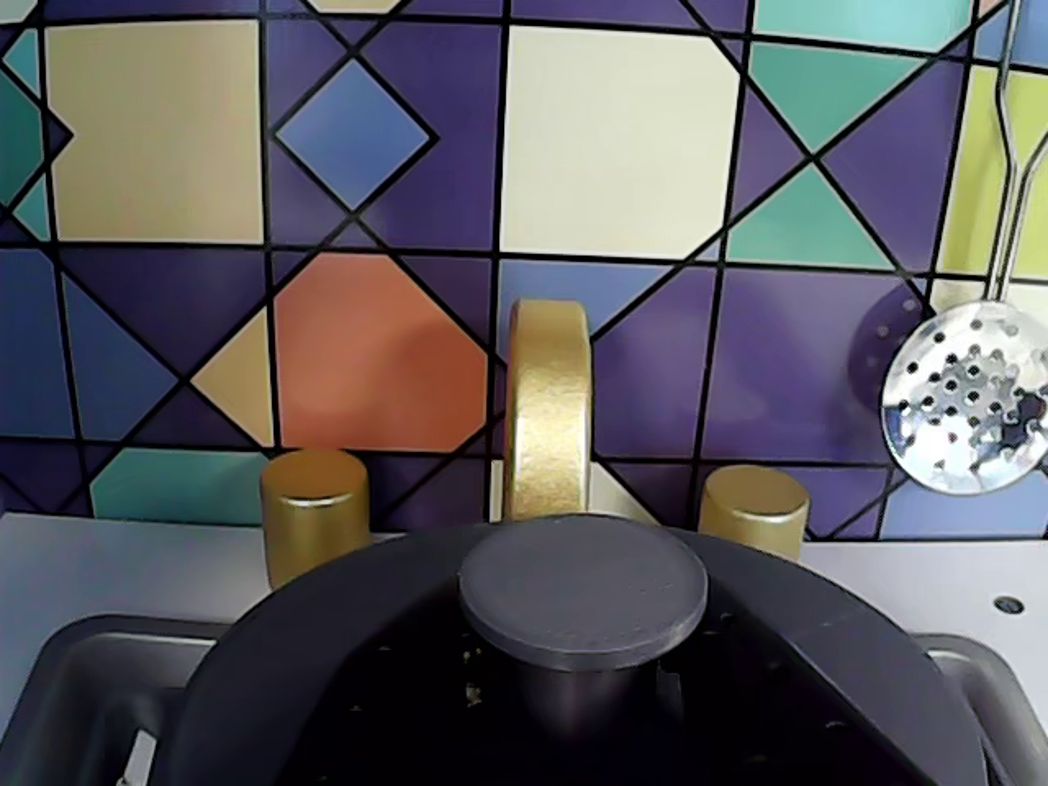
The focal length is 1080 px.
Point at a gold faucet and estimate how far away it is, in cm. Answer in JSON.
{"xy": [547, 411], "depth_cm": 20.4}
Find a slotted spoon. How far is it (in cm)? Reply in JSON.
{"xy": [968, 395], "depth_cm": 27.7}
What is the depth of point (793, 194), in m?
0.270
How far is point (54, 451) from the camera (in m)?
0.293
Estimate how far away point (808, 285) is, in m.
0.281
